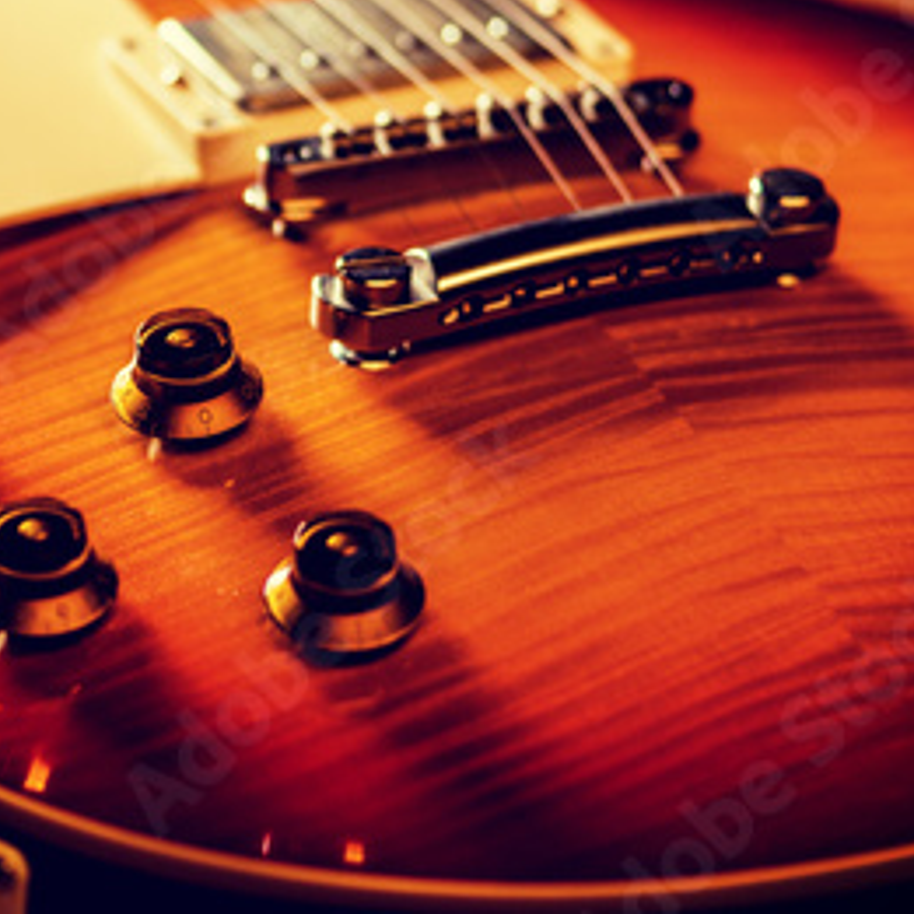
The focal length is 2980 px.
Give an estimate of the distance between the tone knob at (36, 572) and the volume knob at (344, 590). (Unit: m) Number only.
0.051
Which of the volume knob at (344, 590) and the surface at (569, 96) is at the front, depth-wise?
volume knob at (344, 590)
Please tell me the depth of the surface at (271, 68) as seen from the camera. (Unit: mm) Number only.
610
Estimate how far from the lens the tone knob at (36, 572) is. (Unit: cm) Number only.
49.1
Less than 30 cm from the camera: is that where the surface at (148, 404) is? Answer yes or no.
no
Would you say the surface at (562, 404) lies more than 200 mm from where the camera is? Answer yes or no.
yes
